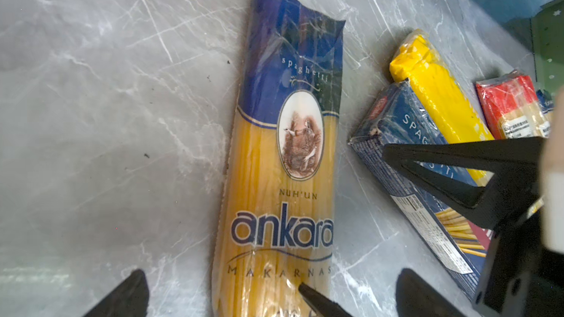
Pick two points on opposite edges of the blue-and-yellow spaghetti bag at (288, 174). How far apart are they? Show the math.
Actual size ≈ 7.1 cm
Edge pixels: (228, 171), (333, 177)
Size in pixels = √((333 − 228)² + (177 − 171)²) = 105 px
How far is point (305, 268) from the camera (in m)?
0.152
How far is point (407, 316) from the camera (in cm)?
8.9
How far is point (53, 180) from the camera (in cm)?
13.0
